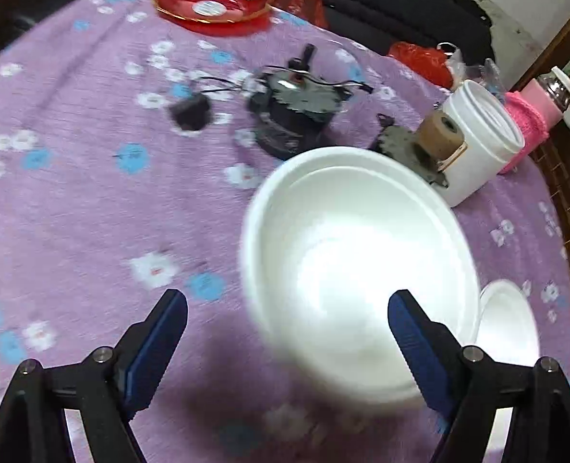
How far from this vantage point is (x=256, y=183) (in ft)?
0.702

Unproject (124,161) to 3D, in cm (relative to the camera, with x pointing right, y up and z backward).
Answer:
(-11.7, 5.0, -18.9)

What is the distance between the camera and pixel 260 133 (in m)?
0.225

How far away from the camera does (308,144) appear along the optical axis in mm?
222

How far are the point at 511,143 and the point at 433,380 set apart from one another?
0.223 metres

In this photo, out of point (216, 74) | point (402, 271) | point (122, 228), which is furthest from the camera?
point (216, 74)

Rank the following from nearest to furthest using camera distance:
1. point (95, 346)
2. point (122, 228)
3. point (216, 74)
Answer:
point (95, 346), point (122, 228), point (216, 74)

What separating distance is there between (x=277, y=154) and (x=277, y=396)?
17.5 centimetres

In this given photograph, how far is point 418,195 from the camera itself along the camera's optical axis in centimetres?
18.6

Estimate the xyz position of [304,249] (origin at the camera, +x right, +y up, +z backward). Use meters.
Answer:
(0.013, -0.011, -0.193)

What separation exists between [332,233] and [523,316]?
193mm

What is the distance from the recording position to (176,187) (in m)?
0.193

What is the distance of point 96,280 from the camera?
15.0cm

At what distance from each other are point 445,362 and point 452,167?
8.36 inches

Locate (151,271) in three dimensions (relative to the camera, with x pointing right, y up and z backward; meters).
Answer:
(-0.080, -0.025, -0.164)

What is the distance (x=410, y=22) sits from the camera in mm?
910

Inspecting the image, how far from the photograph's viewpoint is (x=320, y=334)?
0.578 feet

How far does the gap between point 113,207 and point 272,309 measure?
5.06 inches

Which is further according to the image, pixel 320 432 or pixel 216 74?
pixel 216 74

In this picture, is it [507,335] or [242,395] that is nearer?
[242,395]

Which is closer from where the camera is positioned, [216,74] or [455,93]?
[455,93]

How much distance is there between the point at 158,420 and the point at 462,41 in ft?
4.838

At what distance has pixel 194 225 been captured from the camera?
18.6 centimetres
